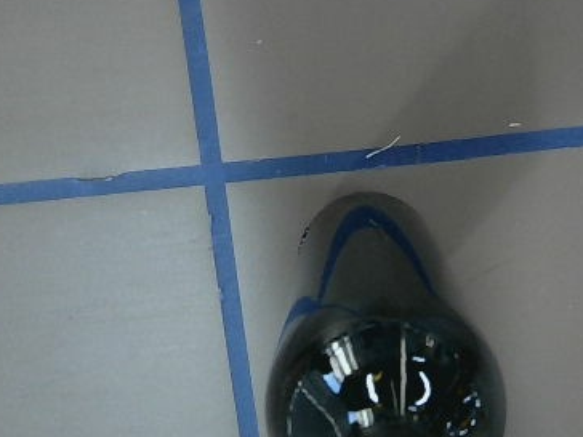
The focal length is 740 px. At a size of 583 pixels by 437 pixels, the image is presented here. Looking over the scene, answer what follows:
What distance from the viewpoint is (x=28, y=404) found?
0.393 metres

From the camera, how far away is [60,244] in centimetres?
37.1

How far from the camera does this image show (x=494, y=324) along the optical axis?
0.369 metres

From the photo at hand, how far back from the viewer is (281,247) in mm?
365

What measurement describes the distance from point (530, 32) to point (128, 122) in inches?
7.53

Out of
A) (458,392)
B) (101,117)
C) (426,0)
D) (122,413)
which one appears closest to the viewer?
(458,392)

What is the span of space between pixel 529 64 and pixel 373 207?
9.9cm

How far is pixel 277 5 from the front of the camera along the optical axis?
33.8cm

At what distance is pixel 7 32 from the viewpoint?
348 mm

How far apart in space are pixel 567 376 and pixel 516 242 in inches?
3.13

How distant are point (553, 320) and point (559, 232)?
0.153 ft

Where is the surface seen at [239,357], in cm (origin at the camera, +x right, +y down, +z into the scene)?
(-2.6, 7.1, 38.1)

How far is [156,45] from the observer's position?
34.5cm

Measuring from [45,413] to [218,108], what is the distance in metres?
0.182

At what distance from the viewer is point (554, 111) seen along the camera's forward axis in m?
0.342

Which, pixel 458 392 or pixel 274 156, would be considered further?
pixel 274 156

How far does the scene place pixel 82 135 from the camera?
0.357 metres

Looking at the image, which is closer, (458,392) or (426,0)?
(458,392)

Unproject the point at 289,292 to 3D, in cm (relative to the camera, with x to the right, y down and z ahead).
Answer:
(-0.1, 3.7, 37.1)

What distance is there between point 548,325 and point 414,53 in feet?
0.505

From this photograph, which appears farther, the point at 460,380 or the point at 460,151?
the point at 460,151

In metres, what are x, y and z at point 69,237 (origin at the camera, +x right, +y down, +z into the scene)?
(-0.106, 0.009, 0.370)

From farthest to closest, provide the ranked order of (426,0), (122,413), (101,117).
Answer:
1. (122,413)
2. (101,117)
3. (426,0)
